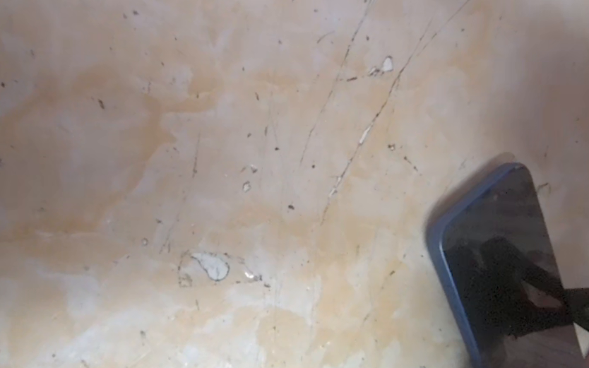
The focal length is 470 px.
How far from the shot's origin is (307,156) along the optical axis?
0.682 feet

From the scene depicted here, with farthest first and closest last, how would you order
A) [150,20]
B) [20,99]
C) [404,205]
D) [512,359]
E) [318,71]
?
[512,359] → [404,205] → [318,71] → [150,20] → [20,99]

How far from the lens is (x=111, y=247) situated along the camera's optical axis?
0.17m

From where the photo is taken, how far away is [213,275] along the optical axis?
0.613ft

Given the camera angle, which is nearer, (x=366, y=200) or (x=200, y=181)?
(x=200, y=181)

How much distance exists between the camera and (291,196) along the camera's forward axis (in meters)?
0.20

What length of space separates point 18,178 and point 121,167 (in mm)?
34

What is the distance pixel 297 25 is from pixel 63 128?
4.01 inches

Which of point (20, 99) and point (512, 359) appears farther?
point (512, 359)

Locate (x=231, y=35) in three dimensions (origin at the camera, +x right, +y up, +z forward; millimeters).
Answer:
(-25, 54, 190)

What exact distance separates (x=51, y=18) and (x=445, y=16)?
0.590 feet

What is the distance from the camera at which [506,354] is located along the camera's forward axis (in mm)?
261

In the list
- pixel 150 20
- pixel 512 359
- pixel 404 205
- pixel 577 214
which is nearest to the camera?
pixel 150 20

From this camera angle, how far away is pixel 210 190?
186 mm

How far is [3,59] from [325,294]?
152 mm

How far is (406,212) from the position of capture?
23.6 cm

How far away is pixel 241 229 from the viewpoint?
193 millimetres

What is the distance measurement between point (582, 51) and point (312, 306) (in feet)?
0.72

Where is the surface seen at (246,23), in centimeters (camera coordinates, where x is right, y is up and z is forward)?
(-2.0, 5.9, 19.3)

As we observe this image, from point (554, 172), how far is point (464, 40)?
0.10 meters

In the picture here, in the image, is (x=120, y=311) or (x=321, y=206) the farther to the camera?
(x=321, y=206)

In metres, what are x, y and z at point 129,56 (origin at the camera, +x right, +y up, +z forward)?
(-0.060, 0.042, 0.170)

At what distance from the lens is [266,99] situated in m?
0.20
